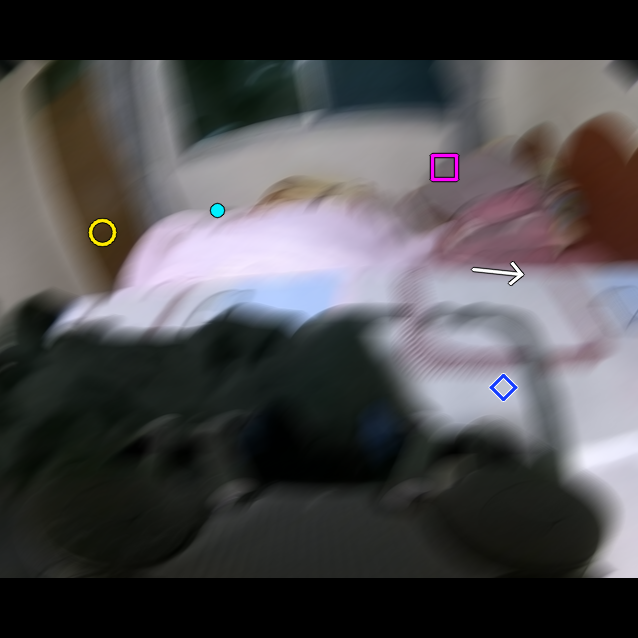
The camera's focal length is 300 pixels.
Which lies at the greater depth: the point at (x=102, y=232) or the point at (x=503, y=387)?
the point at (x=102, y=232)
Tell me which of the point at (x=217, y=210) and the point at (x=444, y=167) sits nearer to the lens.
the point at (x=444, y=167)
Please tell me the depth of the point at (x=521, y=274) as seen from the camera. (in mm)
~325 millimetres
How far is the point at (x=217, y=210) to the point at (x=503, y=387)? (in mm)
~1795 millimetres
